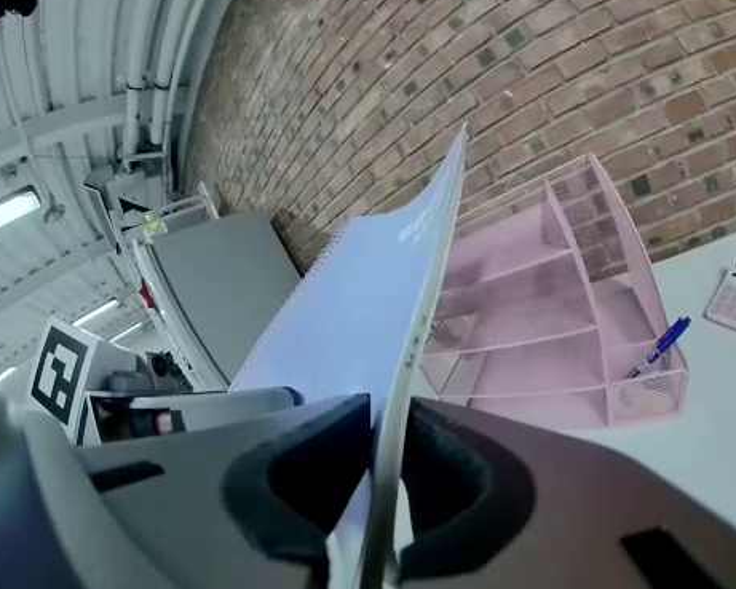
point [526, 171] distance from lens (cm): 43.5
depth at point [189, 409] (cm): 10.5
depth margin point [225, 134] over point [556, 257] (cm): 87.2
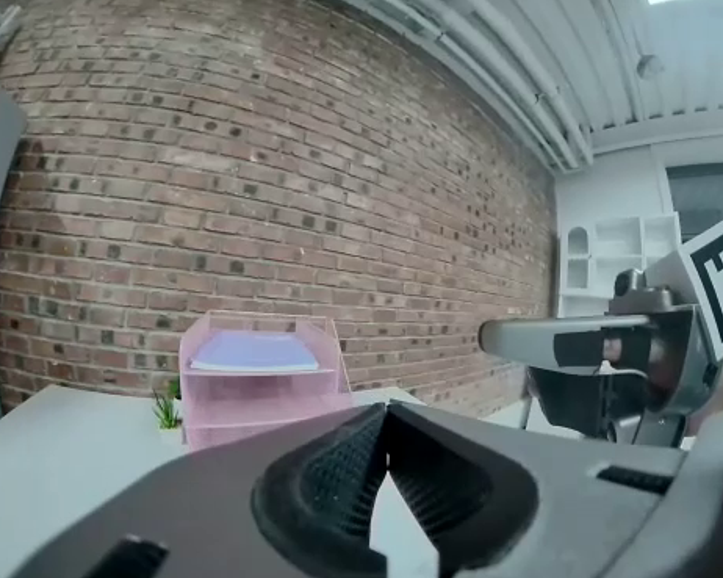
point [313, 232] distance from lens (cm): 75.1
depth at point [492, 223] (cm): 125.0
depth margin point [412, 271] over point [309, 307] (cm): 20.1
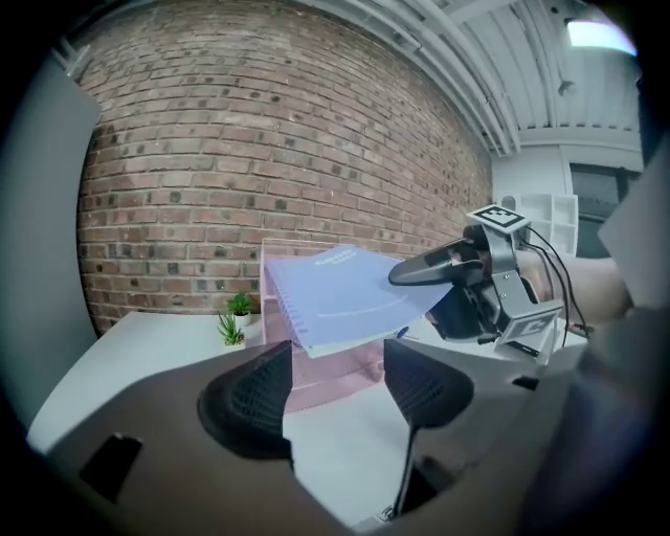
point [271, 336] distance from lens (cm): 17.3
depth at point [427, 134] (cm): 75.7
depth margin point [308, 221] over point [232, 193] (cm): 13.6
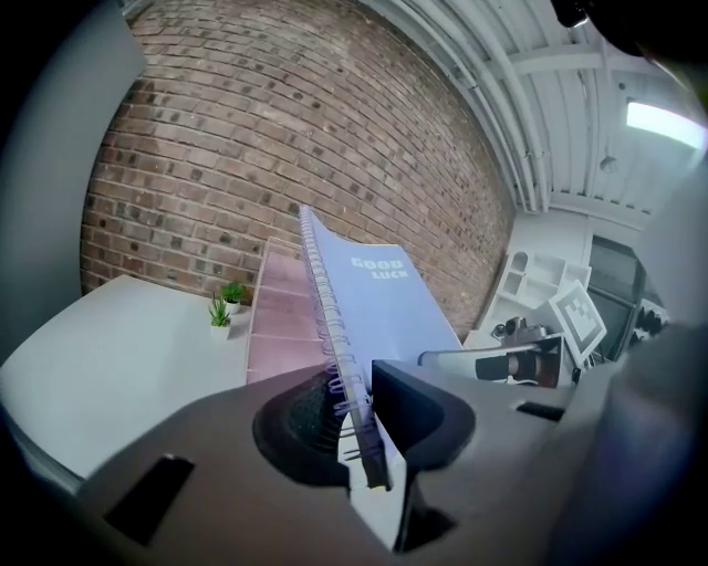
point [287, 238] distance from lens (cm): 57.5
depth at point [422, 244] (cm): 92.8
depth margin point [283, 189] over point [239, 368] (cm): 20.6
